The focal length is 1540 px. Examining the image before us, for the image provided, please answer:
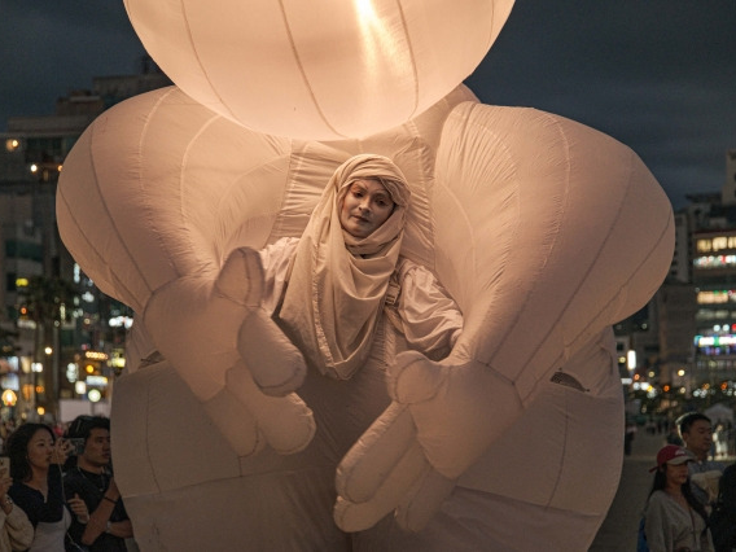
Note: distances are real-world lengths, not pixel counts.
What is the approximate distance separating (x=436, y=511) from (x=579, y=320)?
102cm

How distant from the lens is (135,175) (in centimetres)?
685

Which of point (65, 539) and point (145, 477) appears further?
point (65, 539)

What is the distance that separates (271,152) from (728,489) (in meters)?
3.93

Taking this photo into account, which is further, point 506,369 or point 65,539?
point 65,539

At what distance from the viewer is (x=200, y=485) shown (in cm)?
702

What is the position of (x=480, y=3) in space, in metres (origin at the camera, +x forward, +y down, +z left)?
(6.46, -1.14, -0.47)

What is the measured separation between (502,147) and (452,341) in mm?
976

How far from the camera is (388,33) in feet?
20.4

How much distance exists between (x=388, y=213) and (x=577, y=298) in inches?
37.7

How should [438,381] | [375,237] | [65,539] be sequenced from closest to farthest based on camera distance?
[438,381] < [375,237] < [65,539]

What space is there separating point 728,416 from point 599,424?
6340 centimetres

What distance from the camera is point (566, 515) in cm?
721

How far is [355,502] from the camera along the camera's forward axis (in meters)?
6.07

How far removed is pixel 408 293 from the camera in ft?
22.8

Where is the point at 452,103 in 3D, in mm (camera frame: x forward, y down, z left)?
(7546, -845, -414)

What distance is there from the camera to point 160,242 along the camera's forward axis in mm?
6556

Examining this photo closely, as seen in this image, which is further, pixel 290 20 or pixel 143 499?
pixel 143 499

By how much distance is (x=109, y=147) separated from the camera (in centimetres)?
697

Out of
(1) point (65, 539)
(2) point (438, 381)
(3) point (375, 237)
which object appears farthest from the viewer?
(1) point (65, 539)

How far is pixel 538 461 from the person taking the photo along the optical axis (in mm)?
7022

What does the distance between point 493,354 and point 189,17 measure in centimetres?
185

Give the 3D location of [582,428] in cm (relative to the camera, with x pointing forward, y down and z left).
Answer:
(721, 71, -100)
